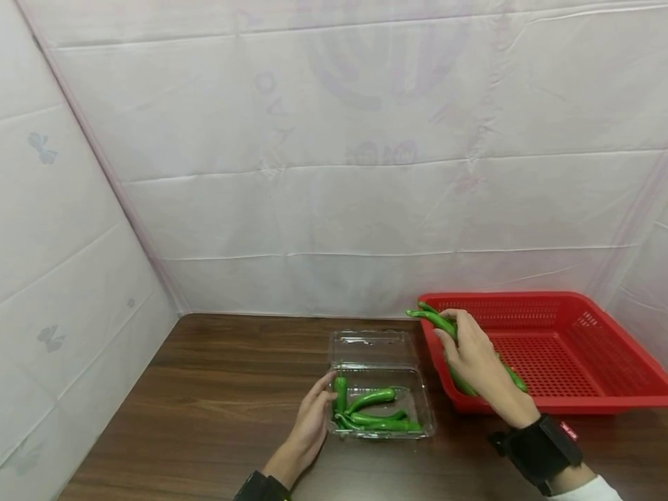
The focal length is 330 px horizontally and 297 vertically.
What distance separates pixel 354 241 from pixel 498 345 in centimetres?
40.8

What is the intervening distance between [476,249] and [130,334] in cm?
69.5

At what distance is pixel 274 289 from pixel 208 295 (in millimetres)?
167

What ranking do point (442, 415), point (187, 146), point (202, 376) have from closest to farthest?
1. point (187, 146)
2. point (442, 415)
3. point (202, 376)

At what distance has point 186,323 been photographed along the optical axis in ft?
2.588

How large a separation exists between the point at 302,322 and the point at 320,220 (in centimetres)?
31.0

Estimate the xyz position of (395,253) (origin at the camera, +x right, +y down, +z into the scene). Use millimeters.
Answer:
(122, 7, 653)

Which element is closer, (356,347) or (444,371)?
(444,371)

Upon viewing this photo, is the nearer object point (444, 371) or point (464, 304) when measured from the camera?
point (444, 371)

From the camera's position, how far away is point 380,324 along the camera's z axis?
77.8 cm

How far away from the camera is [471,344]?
1.481 ft

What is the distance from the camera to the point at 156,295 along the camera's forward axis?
0.705 m

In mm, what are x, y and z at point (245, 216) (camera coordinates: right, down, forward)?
(-168, -70, 615)

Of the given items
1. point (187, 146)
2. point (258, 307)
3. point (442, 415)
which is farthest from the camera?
point (258, 307)

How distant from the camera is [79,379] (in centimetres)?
51.2

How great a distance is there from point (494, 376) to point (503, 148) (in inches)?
14.70

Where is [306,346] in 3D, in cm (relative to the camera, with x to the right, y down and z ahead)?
(-6.2, 23.6, 72.3)

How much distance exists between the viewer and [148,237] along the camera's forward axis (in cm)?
65.1

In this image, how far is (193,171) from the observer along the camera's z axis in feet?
1.810

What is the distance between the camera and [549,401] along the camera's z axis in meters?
0.597

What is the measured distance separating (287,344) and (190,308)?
0.883 feet

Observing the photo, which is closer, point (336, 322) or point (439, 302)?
point (439, 302)

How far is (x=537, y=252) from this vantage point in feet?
2.127
